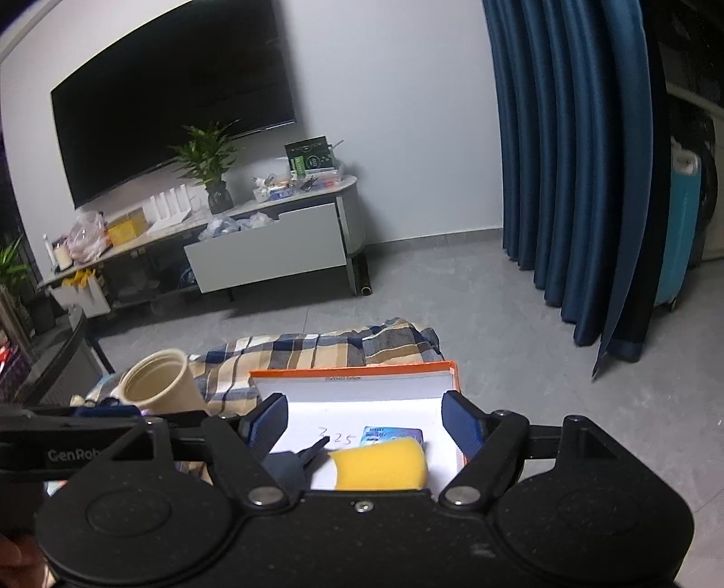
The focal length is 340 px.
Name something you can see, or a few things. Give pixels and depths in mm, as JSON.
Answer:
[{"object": "box", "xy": [353, 378], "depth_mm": 348}, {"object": "yellow sponge", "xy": [380, 464], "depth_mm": 219}]

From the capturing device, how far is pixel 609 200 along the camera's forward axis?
2.102ft

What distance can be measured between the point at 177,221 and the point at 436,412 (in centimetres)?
150.3

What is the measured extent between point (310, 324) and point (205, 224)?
582 mm

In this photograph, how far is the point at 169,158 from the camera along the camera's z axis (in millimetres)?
1279

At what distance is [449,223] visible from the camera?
1.609 metres

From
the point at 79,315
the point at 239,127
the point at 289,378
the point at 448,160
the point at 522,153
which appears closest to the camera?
the point at 289,378

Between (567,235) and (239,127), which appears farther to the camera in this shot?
(239,127)

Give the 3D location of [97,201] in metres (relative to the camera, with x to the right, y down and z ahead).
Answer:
(-1.548, -0.675, 1.384)

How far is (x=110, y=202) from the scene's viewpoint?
140.4 cm

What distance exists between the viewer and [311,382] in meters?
0.360

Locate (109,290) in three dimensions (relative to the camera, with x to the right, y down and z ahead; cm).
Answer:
(-127.9, -14.0, 131.8)

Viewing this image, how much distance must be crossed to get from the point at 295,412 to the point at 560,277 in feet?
3.296

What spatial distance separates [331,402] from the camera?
0.368m

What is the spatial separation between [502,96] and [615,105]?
0.682 meters

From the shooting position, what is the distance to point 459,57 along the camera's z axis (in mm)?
1130

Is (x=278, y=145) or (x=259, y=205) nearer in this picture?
(x=259, y=205)

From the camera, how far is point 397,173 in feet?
4.811
